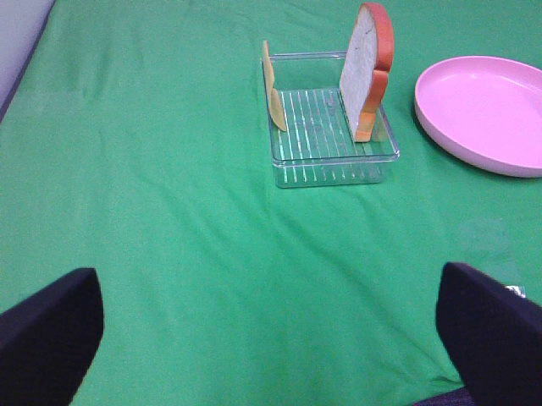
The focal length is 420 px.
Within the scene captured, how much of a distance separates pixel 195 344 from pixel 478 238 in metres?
0.29

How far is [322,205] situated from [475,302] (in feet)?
1.13

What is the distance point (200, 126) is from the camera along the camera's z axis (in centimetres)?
52.3

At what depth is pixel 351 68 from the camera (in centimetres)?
50.6

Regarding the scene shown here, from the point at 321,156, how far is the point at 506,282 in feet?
0.74

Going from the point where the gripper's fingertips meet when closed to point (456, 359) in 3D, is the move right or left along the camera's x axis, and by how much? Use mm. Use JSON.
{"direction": "right", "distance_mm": 50}

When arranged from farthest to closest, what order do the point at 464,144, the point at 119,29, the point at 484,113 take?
the point at 119,29, the point at 484,113, the point at 464,144

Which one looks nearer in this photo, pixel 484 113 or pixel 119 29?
pixel 484 113

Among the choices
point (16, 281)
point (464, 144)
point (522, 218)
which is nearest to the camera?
point (16, 281)

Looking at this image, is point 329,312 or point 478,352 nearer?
point 478,352

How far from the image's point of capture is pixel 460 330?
10.9cm

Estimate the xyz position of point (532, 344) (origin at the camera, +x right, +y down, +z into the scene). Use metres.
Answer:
(0.052, 0.032, 0.083)

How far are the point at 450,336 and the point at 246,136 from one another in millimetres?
417

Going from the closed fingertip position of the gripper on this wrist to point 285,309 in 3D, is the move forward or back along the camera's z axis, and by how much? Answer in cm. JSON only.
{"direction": "forward", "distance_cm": 25.1}

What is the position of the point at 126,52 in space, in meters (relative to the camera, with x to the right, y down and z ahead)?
(-0.210, -0.194, 0.619)

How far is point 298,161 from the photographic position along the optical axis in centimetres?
43.8

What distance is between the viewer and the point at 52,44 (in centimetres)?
63.0

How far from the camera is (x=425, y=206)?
17.61 inches

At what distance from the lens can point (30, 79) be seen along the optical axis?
1.889 ft

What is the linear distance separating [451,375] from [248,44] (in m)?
0.51

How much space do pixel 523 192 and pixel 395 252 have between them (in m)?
0.17

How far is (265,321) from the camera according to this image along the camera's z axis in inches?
14.36

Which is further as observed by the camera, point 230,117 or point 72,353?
point 230,117

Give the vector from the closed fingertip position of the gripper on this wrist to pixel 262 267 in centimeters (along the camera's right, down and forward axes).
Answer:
(-0.7, 4.8, 27.7)

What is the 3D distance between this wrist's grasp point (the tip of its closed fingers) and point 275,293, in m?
0.27

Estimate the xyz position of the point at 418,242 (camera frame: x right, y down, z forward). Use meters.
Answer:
(0.149, 0.058, 0.418)

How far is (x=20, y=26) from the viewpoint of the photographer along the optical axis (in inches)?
23.69
